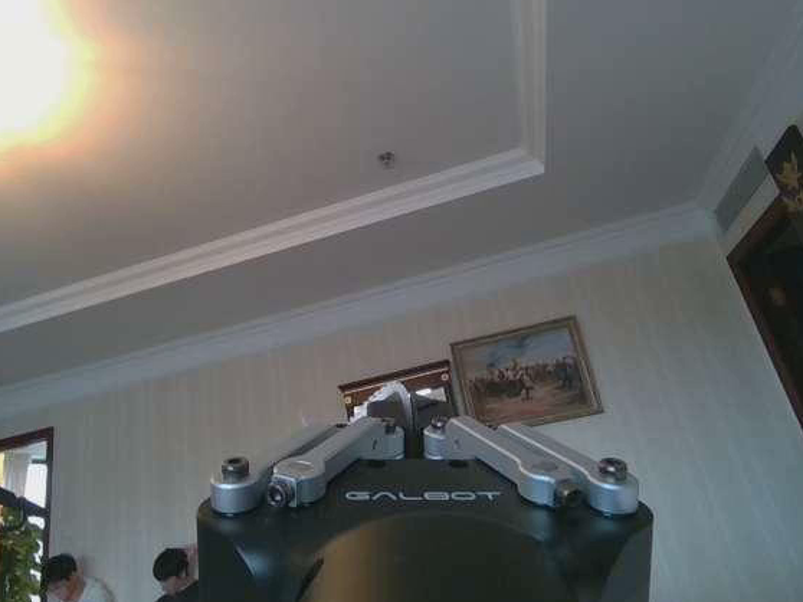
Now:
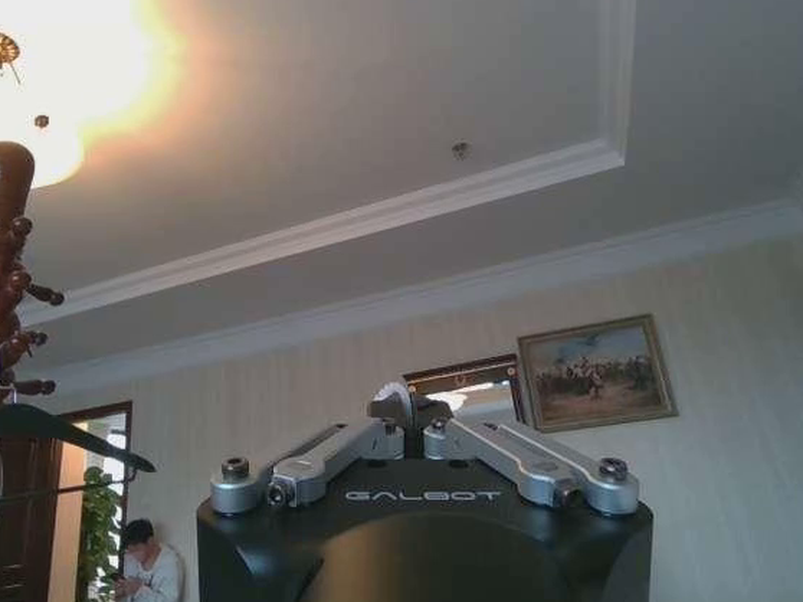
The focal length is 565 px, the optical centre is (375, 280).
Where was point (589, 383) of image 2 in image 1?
[520, 385]
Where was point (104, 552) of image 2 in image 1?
[25, 592]
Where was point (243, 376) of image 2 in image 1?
[174, 395]
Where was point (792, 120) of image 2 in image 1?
[692, 129]
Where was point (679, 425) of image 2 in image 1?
[605, 422]
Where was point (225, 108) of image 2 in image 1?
[142, 118]
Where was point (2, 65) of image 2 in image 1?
out of view
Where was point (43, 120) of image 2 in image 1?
out of view
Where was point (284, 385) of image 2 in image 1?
[217, 402]
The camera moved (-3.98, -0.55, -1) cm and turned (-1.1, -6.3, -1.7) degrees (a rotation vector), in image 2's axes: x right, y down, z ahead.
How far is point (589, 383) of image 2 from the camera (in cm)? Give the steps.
Match in image 1: (520, 385)
Lens distortion: small
Corrected for the turn = (520, 385) rotated by (1.1, 6.3, 1.7) degrees = (585, 383)
Shift in x = 585 - 589 = -4 px, too small to triangulate
Depth: about 338.7 cm
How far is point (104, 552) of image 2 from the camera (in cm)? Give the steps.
Match in image 1: (25, 592)
Lens distortion: small
Corrected for the turn = (25, 592) rotated by (1.1, 6.3, 1.7) degrees = (101, 551)
Shift in x = 101 - 104 = -3 px, too small to triangulate
Depth: about 528.4 cm
